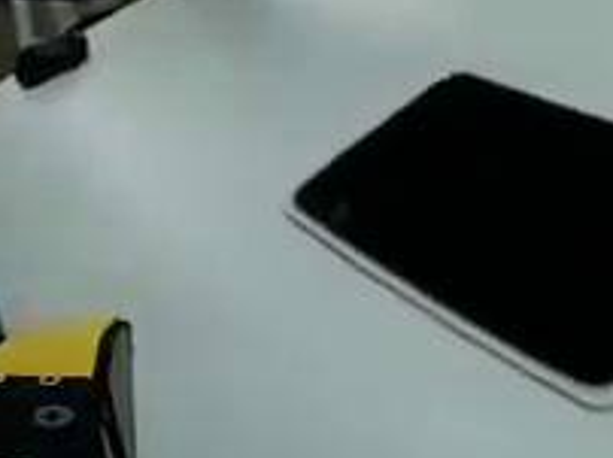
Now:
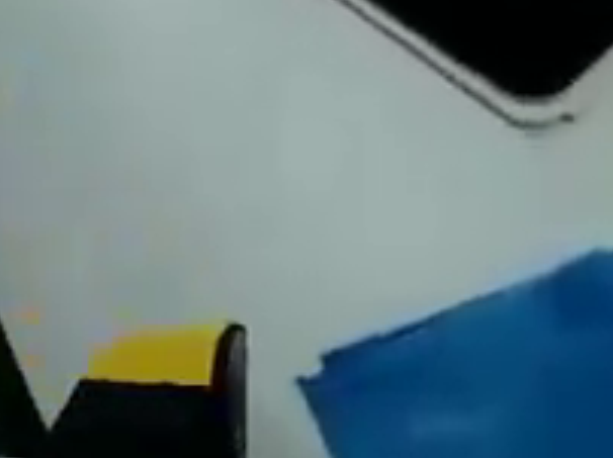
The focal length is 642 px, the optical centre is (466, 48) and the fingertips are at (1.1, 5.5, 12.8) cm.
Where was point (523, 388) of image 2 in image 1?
out of view
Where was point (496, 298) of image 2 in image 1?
out of view
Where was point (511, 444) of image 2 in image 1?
out of view
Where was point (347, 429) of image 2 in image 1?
out of view
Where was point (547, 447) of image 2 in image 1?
out of view
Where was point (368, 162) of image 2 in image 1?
[466, 457]
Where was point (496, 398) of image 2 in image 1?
out of view
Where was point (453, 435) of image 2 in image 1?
out of view
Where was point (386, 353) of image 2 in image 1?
out of view
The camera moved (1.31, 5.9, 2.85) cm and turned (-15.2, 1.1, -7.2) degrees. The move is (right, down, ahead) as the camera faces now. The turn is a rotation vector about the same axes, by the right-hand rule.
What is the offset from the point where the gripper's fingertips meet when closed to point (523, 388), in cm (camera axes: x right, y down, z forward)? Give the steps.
Same point in image 1: out of view, so can't triangulate
Depth by eye ≈ 15.2 cm
Right of the camera ≈ 1.5 cm
Down from the camera ≈ 9.0 cm
Offset = (right, down, depth) - fingertips = (1.5, 9.0, 15.2) - (1.1, 5.5, 12.8) = (0.4, 3.5, 2.4) cm
Is that point where the fingertips would close? no
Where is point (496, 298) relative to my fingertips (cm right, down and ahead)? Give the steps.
Same point in image 1: out of view, so can't triangulate
Depth by eye ≈ 17.1 cm
Right of the camera ≈ 0.8 cm
Down from the camera ≈ 7.1 cm
Offset = (right, down, depth) - fingertips = (0.8, 7.1, 17.1) - (1.1, 5.5, 12.8) = (-0.3, 1.6, 4.3) cm
Is that point where the fingertips would close? no
